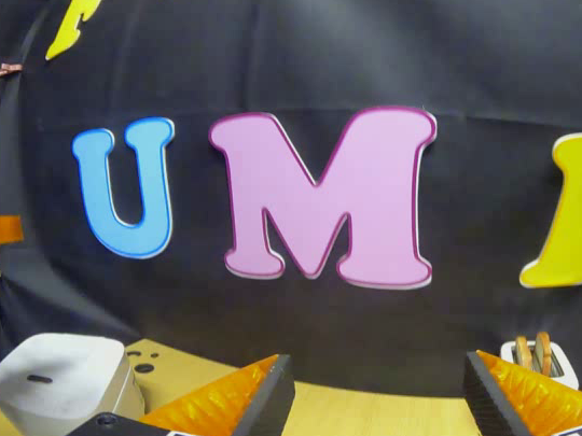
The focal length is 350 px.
> I need the depth offset of the surface at (559, 279) relative to the surface at (485, 363), please.
(1) 0.82m (2) 0.33m (3) 0.52m (4) 0.21m
(2) 0.33m
> What's the distance to the surface at (260, 289) from the camera position?
(1) 0.13m (2) 0.62m (3) 0.29m
(2) 0.62m
> How far from the camera would you say the surface at (304, 352) is?
(1) 1.27m (2) 2.46m (3) 0.66m
(3) 0.66m
